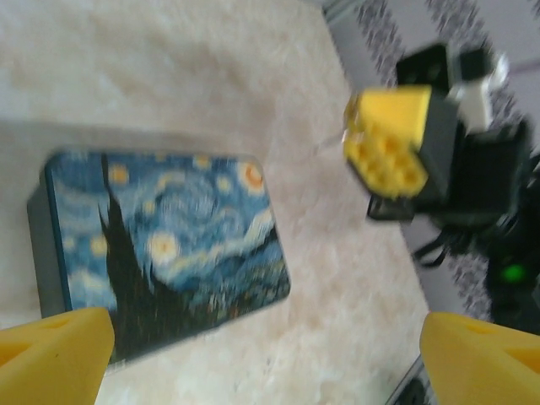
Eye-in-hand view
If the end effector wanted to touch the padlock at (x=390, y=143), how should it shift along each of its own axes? 67 mm right, 23 mm up, 109 mm forward
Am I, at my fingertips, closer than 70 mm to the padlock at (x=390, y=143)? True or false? false
